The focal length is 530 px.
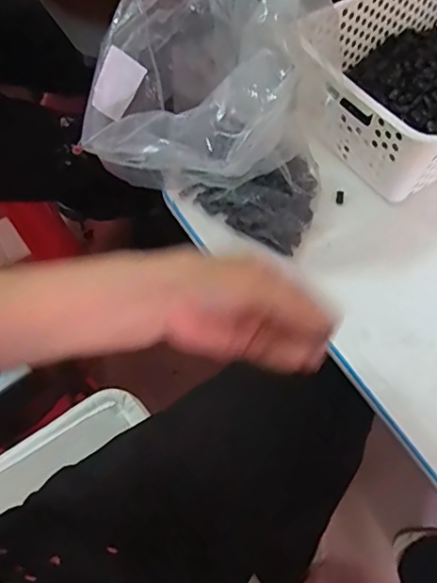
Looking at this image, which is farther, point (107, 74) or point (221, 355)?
point (107, 74)

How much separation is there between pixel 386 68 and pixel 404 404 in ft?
1.330

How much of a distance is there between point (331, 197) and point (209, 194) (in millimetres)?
134

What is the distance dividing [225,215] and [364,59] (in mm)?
287

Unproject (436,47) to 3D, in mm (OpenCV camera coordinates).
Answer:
(279, -312, 656)

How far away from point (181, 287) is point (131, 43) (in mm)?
314

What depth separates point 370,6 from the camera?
59.5cm

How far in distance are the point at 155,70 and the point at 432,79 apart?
329 millimetres

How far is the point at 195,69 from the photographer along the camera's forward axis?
0.588 metres

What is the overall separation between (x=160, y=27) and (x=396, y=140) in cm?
26.2

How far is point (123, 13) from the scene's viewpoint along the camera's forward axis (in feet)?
1.652

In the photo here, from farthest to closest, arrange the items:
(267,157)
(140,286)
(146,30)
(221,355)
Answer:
(146,30)
(267,157)
(221,355)
(140,286)

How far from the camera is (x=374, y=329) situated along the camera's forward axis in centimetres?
49.8

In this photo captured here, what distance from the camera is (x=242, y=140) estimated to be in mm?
451

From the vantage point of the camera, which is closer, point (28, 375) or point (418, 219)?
point (418, 219)

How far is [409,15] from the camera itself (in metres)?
0.650

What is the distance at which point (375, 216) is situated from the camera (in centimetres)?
56.3

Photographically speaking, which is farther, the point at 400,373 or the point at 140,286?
the point at 400,373

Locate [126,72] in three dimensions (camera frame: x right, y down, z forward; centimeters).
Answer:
(-9.0, -21.5, 51.5)

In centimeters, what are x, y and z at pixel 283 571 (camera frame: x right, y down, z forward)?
(8.0, 34.0, 66.7)

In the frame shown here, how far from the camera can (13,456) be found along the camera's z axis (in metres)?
0.662

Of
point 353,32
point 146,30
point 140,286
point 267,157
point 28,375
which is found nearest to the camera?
point 140,286

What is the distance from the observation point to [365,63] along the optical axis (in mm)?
639
